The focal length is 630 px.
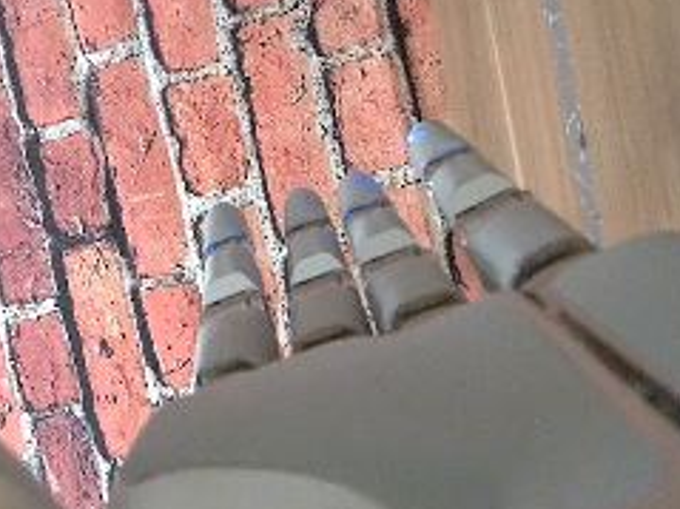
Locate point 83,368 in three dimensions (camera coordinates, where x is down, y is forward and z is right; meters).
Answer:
(0.099, 0.566, -0.240)

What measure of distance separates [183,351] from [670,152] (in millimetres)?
434

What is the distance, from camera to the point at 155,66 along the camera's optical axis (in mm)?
526

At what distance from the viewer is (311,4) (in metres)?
0.526

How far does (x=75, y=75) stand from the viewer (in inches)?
20.64

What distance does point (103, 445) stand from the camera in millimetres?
577

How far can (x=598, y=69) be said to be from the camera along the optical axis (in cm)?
25.7

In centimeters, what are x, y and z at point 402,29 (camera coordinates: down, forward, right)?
(-17.2, 53.3, 4.8)

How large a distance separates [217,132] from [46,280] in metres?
0.206

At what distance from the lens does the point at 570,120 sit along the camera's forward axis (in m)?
0.298

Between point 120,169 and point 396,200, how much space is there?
0.793 ft

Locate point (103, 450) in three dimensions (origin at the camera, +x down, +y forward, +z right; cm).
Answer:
(17.0, 57.8, -22.3)

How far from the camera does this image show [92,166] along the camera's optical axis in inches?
21.13

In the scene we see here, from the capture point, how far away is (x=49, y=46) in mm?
520

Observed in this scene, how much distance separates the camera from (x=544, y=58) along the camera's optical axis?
30.8 cm
